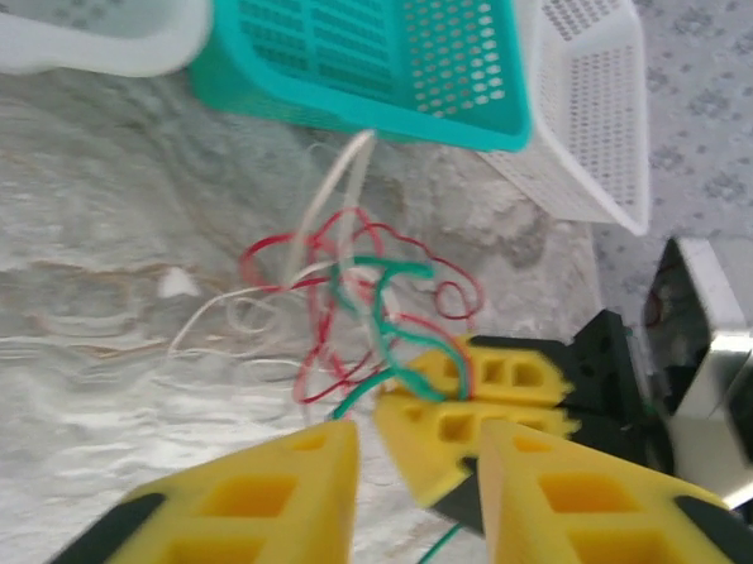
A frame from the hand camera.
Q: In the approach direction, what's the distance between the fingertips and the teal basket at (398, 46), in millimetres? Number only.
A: 415
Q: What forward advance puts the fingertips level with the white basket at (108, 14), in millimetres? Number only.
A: 174
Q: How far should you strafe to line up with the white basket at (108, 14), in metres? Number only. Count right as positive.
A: -0.138
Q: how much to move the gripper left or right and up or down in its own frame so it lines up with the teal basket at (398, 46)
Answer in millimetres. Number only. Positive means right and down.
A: [-18, -55]
